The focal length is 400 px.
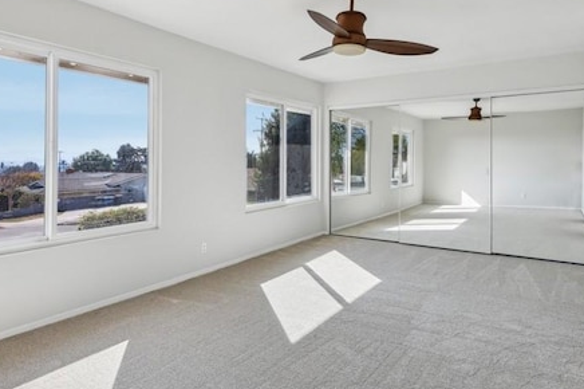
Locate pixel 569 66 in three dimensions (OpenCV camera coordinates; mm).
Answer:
(3499, -1611, 4840)

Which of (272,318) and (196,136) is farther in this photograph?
(196,136)

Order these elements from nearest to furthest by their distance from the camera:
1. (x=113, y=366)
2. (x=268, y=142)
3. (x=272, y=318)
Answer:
(x=113, y=366), (x=272, y=318), (x=268, y=142)

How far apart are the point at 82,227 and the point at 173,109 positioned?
1457 millimetres

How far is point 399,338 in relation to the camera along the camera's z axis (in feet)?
9.99

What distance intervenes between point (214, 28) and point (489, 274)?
13.3ft

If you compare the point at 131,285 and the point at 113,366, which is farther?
the point at 131,285

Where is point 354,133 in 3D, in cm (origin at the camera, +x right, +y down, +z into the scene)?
(107, -106, 679)

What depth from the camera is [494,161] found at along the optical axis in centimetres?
567

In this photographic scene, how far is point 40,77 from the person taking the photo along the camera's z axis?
3.28 m

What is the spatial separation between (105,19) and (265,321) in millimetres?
3022

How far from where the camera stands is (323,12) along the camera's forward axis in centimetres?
351

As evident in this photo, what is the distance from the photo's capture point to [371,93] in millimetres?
6354

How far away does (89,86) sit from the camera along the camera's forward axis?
3.64m

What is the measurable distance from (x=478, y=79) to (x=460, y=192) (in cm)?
171

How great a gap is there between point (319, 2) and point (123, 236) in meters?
2.78

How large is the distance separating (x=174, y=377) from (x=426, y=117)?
5177 mm

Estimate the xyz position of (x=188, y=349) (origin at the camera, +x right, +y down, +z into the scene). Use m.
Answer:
(-0.72, 1.06, 2.93)

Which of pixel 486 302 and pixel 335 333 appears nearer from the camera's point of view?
pixel 335 333

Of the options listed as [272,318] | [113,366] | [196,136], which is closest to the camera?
[113,366]

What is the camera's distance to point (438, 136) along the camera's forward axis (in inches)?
243

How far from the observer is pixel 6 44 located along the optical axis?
3.02 m

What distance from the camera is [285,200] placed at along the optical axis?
612 cm
